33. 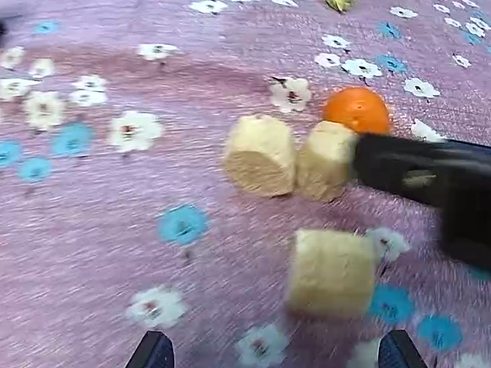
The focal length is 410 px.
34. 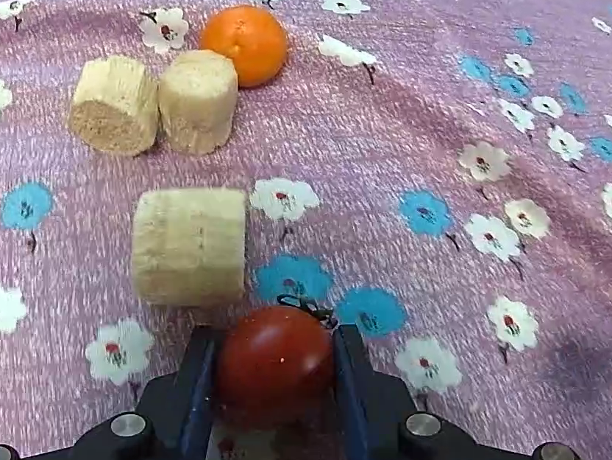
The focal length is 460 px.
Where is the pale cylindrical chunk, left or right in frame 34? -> left
